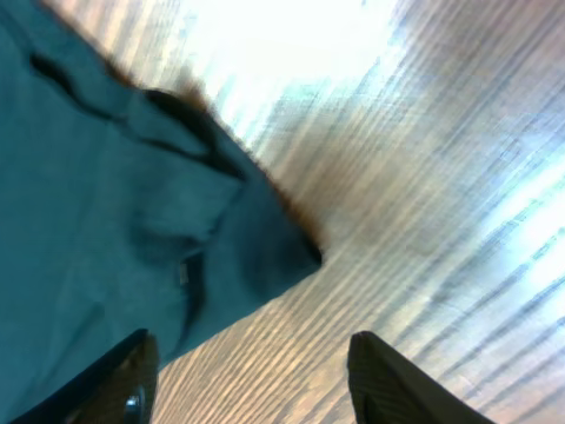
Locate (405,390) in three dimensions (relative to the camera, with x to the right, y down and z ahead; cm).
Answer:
(2.0, 3.0, 6.5)

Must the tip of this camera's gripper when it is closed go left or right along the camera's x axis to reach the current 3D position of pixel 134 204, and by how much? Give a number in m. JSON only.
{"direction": "left", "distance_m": 0.050}

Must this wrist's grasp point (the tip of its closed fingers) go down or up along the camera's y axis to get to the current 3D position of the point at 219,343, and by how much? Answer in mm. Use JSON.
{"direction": "down", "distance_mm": 25}

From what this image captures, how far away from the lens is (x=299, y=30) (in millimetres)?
110

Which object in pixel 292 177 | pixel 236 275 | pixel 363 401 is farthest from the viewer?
pixel 236 275

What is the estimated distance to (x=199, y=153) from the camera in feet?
0.427

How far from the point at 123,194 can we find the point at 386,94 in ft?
0.331

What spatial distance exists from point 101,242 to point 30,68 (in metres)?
0.072

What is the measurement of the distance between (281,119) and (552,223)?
0.280ft

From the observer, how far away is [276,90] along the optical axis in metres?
0.118

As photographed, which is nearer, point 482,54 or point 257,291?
point 482,54

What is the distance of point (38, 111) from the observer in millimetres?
140

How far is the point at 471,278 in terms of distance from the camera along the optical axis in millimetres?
130

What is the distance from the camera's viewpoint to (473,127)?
11.1cm

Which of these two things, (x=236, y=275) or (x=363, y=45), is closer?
(x=363, y=45)

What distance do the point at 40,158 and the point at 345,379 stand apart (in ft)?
0.509

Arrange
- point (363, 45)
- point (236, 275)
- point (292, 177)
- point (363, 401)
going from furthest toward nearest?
point (236, 275)
point (292, 177)
point (363, 45)
point (363, 401)

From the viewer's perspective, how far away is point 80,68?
0.129 m

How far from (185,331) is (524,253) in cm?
13.2

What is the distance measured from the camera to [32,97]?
0.138 meters

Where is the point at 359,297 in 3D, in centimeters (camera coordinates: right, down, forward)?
(2.8, 3.1, 14.3)

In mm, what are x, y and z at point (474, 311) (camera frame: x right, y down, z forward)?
(65, 34, 134)

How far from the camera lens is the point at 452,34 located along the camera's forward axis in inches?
4.04

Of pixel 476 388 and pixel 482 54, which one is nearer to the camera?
pixel 482 54

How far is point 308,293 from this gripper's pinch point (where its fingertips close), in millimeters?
56

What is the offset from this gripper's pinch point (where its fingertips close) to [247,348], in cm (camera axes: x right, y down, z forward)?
(-0.8, 2.5, 7.2)
